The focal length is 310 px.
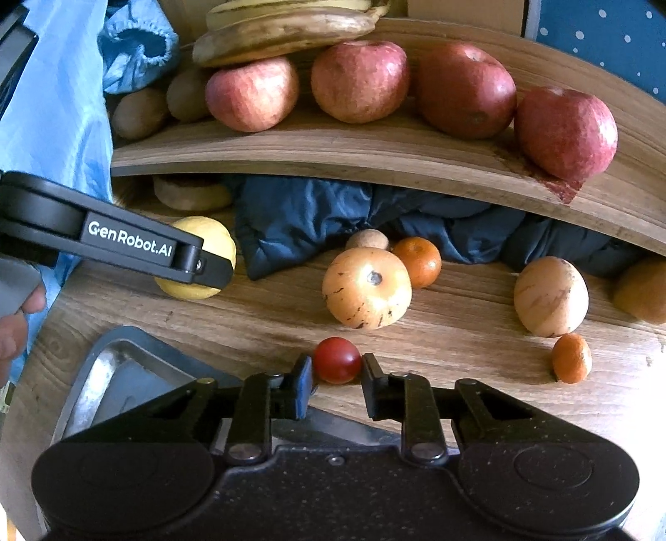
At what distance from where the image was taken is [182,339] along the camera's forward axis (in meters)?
0.19

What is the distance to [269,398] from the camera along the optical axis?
80 millimetres

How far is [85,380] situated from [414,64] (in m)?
0.31

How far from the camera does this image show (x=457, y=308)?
0.19m

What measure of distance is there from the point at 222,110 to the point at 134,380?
0.19 m

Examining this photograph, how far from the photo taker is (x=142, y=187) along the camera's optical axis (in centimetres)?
28.8

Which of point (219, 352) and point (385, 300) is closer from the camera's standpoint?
point (385, 300)

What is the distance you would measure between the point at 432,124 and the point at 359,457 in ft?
0.63

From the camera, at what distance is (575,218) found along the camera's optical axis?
5.65 inches

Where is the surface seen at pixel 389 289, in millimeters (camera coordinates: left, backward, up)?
(-27, -161, -2)

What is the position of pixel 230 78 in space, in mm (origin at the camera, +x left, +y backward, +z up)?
(68, -156, 131)

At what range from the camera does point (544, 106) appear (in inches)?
4.89

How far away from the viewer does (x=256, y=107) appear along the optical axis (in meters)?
0.17

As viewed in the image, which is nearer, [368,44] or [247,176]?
[368,44]

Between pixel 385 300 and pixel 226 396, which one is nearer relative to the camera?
pixel 226 396

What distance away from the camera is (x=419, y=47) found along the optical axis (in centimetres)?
17.1

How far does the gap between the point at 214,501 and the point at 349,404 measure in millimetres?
127

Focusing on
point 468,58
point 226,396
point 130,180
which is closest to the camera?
point 226,396

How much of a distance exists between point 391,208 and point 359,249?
42mm

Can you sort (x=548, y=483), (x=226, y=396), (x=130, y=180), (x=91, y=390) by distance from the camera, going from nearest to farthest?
(x=548, y=483) < (x=226, y=396) < (x=91, y=390) < (x=130, y=180)

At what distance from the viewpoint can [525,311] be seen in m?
0.16

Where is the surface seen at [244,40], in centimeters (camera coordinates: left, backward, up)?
(5.4, -13.1, 14.1)

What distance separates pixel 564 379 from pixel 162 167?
1.046 feet
